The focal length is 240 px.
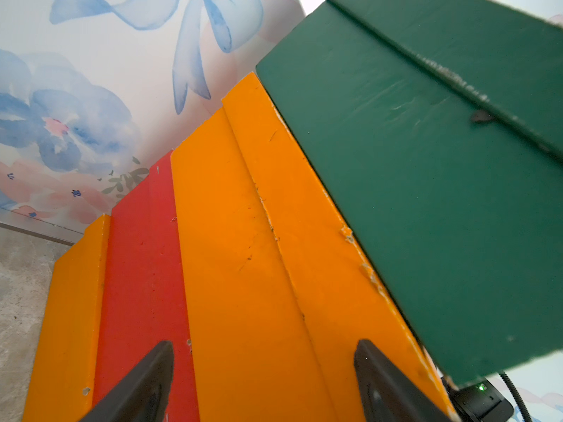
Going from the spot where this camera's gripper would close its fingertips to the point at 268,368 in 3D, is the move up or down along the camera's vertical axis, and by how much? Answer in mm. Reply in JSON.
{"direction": "down", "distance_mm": 27}

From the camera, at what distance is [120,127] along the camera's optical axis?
0.943ft

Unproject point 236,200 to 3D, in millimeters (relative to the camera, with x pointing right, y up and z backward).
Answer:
(-35, 7, -181)

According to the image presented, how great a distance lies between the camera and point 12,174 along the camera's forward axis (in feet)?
0.896

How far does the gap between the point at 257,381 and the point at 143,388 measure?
73 millimetres

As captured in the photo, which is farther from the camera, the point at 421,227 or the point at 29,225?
the point at 29,225

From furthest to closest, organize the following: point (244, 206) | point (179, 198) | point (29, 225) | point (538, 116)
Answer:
point (29, 225) → point (179, 198) → point (244, 206) → point (538, 116)

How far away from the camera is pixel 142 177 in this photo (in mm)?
347

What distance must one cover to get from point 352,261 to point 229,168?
12.4cm

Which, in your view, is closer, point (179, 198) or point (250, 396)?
point (250, 396)

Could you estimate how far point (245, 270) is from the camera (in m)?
0.154

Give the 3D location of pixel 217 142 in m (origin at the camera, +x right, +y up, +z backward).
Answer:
(-0.060, 0.060, -0.220)

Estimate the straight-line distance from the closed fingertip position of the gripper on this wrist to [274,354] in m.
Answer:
0.037

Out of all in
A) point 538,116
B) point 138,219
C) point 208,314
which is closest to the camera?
point 538,116

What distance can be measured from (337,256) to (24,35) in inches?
12.71

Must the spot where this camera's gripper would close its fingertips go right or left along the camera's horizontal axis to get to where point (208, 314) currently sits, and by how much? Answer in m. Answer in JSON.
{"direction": "left", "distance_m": 0.044}

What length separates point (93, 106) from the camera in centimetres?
26.0

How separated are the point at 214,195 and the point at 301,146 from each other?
0.266 feet

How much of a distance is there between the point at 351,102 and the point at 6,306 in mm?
402

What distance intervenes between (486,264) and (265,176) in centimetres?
12.8

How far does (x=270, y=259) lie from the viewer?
0.148 meters

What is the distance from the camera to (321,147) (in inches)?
6.40

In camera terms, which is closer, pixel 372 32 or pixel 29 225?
pixel 372 32

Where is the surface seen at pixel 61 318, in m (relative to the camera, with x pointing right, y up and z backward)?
(-0.242, -0.111, -0.241)

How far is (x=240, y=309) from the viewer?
0.145 metres

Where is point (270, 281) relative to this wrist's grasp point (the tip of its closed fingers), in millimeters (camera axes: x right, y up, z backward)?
(-1, 12, -48)

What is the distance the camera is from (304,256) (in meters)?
0.138
